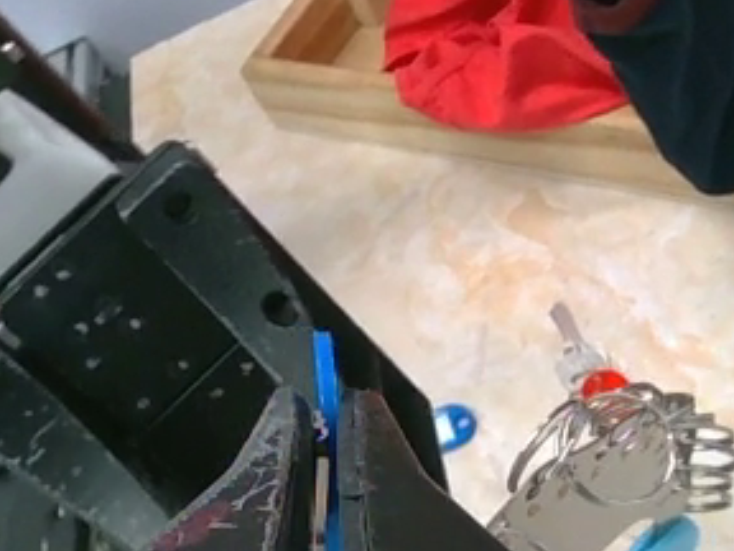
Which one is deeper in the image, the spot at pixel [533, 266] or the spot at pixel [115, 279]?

the spot at pixel [533, 266]

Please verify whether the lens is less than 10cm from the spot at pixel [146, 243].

no

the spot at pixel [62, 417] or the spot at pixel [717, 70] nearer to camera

the spot at pixel [62, 417]

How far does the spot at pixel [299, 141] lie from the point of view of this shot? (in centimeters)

about 65.5cm

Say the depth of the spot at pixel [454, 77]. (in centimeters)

about 53.2cm

